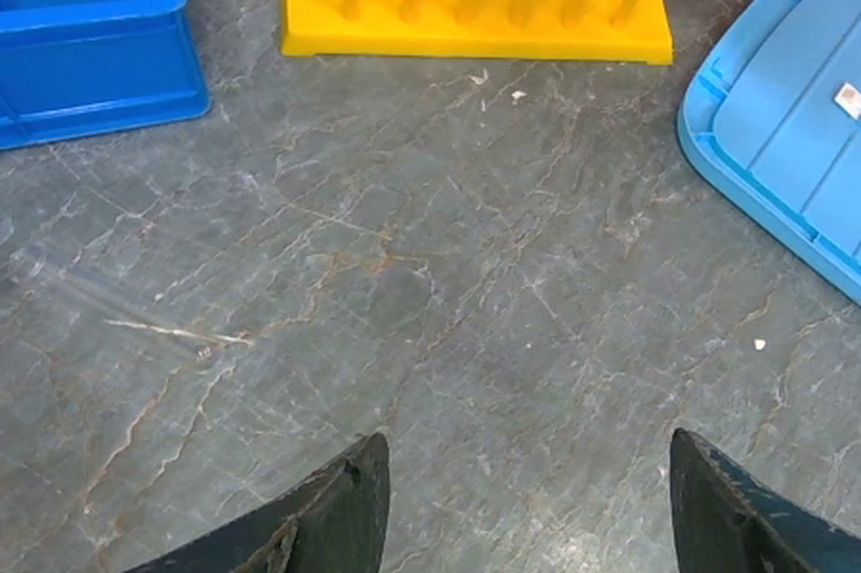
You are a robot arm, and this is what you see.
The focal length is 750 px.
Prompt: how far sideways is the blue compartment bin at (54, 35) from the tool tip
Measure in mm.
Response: Should be 198 mm left.

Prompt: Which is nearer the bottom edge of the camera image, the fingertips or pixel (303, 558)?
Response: Pixel (303, 558) is closer to the bottom edge than the fingertips.

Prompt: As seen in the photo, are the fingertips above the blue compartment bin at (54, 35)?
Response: No.

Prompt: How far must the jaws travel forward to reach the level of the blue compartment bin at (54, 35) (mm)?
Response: 220 mm ahead.

